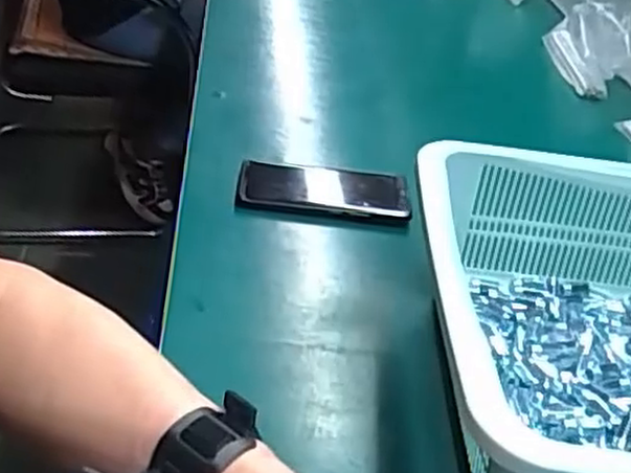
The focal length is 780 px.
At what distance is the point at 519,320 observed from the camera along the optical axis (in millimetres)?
606

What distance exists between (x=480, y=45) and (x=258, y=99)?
22.62 inches

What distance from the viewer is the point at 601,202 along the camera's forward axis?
63.7 centimetres

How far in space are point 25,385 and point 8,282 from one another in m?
0.06

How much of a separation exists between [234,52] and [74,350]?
26.36 inches

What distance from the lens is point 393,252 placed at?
0.71 m

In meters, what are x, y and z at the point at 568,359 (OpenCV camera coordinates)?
(0.182, 0.088, 0.563)

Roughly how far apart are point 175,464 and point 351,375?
217 mm

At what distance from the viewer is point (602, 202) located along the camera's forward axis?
2.090 ft

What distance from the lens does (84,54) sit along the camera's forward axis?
62.89 inches

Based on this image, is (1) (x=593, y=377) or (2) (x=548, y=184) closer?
(1) (x=593, y=377)

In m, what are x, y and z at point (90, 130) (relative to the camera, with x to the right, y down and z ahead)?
(-0.609, -0.288, 2.095)

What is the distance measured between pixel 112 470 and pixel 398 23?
1184 millimetres

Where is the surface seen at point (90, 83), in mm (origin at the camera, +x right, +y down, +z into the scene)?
(-474, -323, 1622)

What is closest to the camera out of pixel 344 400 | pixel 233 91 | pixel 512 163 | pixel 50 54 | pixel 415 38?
pixel 344 400

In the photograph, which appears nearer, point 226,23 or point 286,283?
point 286,283

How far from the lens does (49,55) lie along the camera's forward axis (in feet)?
5.13

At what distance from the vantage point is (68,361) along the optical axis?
0.40m

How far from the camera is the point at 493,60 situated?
1.29m

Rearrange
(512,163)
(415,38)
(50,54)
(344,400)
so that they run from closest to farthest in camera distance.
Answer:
1. (344,400)
2. (512,163)
3. (415,38)
4. (50,54)

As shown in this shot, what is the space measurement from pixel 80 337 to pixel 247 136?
1.452 feet

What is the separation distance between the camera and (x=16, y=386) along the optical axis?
15.82 inches

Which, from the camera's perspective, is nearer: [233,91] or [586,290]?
[586,290]
